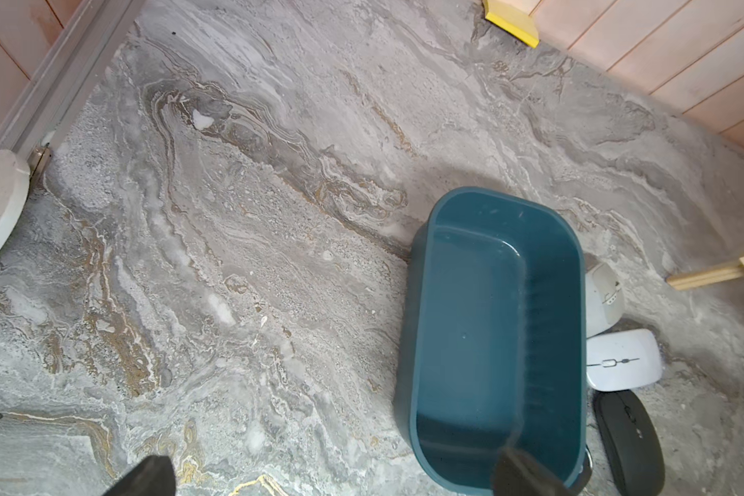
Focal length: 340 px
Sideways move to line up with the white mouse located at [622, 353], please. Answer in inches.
right by 12.2

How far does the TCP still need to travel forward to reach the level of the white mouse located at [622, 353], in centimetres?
22.7

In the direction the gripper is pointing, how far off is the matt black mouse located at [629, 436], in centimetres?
18.1

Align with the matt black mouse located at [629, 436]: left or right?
right

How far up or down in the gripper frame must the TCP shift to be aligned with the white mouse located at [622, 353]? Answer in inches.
down by 6.0

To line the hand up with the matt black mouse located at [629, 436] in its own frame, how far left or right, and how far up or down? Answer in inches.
right by 12.1 and down by 8.5

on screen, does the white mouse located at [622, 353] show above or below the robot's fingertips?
above

